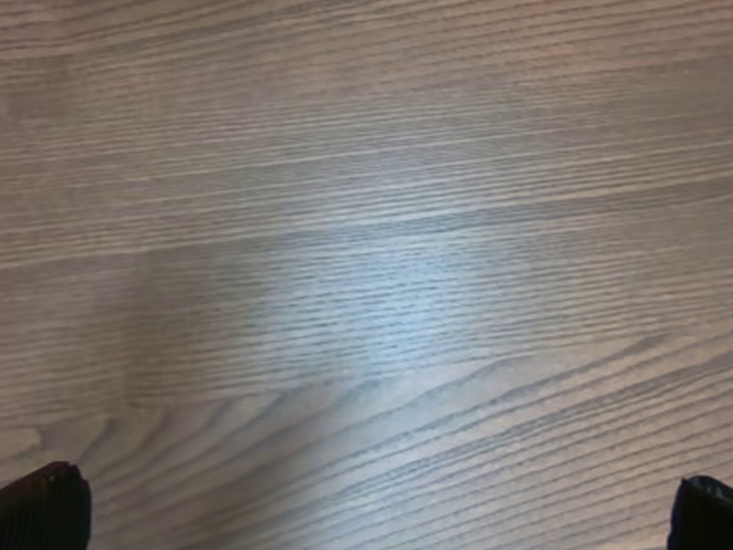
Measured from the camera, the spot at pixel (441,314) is 37 cm away.
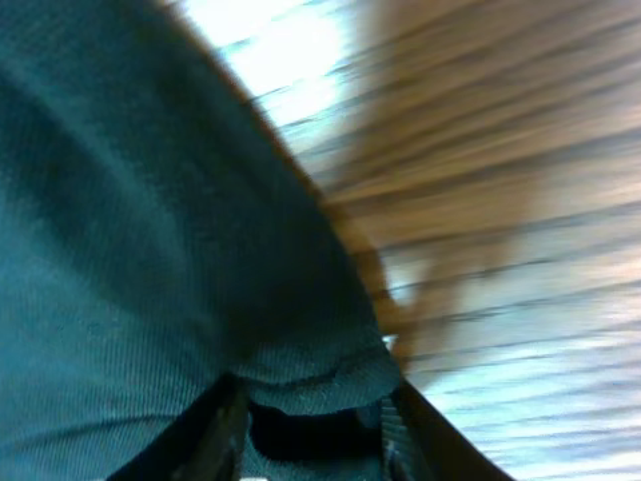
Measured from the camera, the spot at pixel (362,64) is 7 cm away.
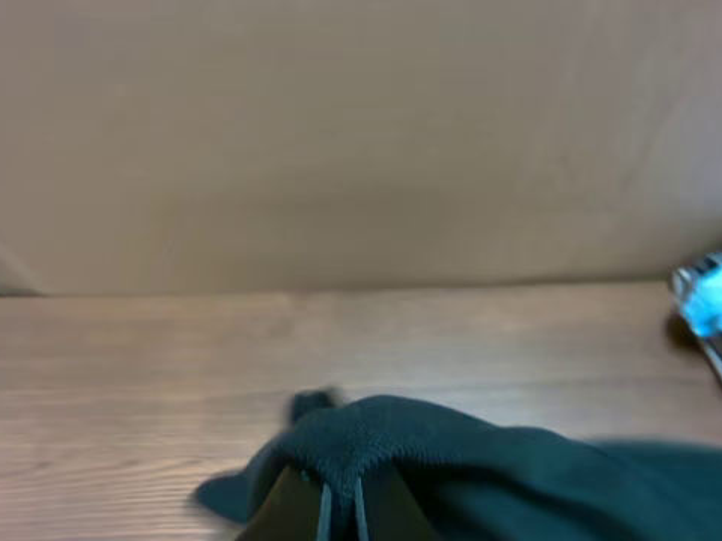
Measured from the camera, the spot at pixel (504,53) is 45 cm away.
